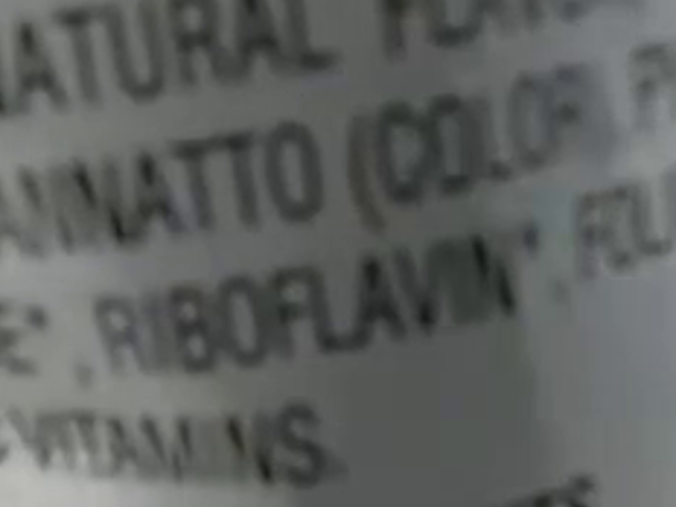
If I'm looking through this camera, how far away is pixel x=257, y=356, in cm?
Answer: In this image, the depth of pixel x=257, y=356 is roughly 5.9 cm.
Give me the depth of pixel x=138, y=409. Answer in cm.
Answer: Pixel x=138, y=409 has a depth from the camera of 5.9 cm.
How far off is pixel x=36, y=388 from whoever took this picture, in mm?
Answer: Looking through the camera, pixel x=36, y=388 is about 59 mm away.
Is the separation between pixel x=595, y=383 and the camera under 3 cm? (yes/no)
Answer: no
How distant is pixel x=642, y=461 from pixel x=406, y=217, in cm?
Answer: The actual distance between pixel x=406, y=217 and pixel x=642, y=461 is close to 2.5 cm.
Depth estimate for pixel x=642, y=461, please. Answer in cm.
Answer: Seen from the camera, pixel x=642, y=461 lies at a depth of 6.8 cm.
